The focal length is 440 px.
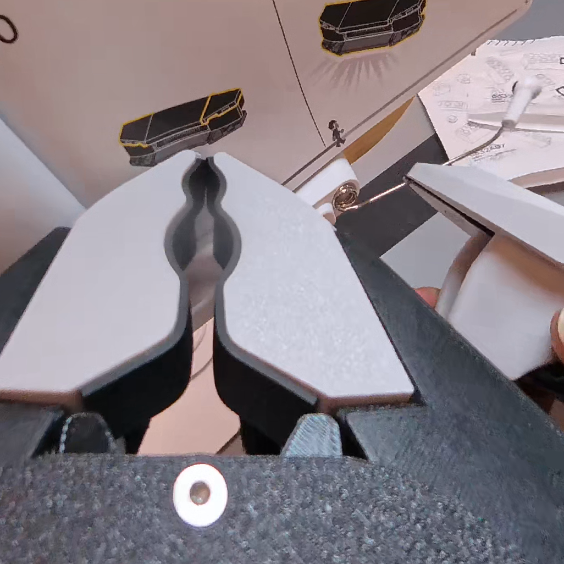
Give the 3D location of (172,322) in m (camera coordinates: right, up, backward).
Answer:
(-0.019, -0.006, -0.075)

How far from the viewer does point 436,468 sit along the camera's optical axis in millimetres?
66

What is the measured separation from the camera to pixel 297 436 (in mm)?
64

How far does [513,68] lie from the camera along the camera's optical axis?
0.355 meters

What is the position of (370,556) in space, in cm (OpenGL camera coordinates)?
(0.8, -2.6, -5.4)

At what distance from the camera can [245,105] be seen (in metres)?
0.124

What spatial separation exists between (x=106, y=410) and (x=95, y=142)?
66 millimetres

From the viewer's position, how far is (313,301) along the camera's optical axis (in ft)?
0.271

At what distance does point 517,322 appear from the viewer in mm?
160

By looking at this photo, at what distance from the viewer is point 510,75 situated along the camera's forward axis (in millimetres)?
353

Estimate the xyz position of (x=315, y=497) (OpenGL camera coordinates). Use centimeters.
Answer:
(0.3, -2.2, -5.6)

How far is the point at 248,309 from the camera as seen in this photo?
0.079 m

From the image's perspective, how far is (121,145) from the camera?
0.106 metres
